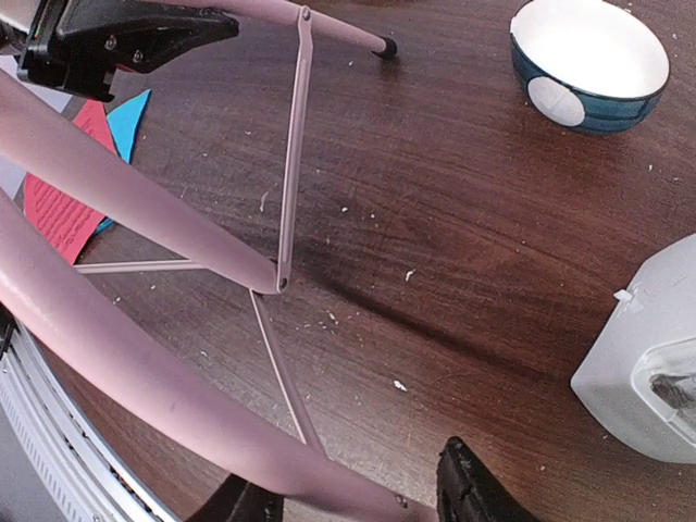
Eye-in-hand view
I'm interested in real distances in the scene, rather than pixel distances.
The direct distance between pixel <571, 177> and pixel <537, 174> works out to 2.5 cm.
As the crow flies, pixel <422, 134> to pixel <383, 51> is 9.5 cm.
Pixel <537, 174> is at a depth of 22.6 cm.
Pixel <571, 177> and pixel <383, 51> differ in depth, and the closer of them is pixel <571, 177>.
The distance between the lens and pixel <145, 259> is 30.4 cm.
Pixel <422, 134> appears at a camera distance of 26.0 cm.
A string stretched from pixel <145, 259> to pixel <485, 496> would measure 33.1 cm.
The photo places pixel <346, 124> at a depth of 28.3 cm.
